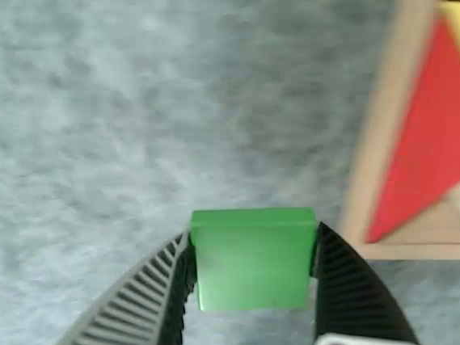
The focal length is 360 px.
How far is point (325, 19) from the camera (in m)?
0.133
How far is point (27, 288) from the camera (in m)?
0.188
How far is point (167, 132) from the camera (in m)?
0.151
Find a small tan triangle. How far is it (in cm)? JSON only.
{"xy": [439, 225], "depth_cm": 17.7}
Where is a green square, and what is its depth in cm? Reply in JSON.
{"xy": [254, 252], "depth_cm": 11.4}
